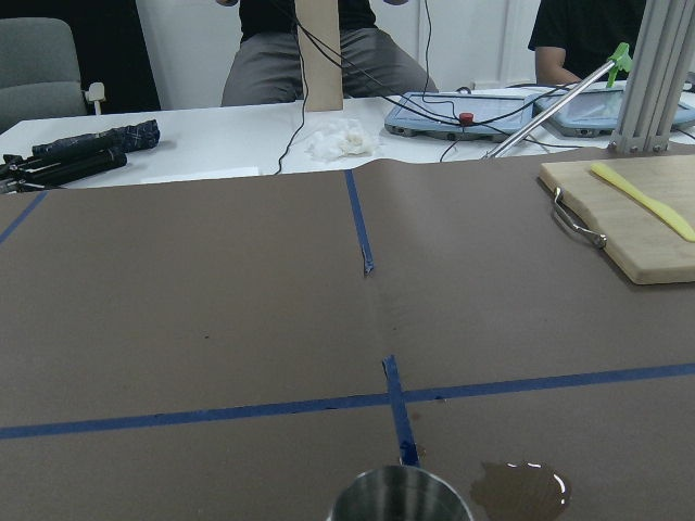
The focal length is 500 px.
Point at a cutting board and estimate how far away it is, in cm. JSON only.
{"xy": [647, 250], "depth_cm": 46.0}
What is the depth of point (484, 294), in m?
0.45
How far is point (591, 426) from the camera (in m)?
0.33
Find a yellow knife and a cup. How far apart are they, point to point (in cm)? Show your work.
Yellow knife: at (662, 211), depth ≈ 51.4 cm
Cup: at (399, 493), depth ≈ 17.8 cm
Gap in the image plane ≈ 33.2 cm
Depth gap = 51.4 - 17.8 = 33.6 cm
Distance = sqrt(gap in the image plane^2 + depth gap^2) = sqrt(33.2^2 + 33.6^2) = 47.2 cm
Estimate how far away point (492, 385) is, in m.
0.36
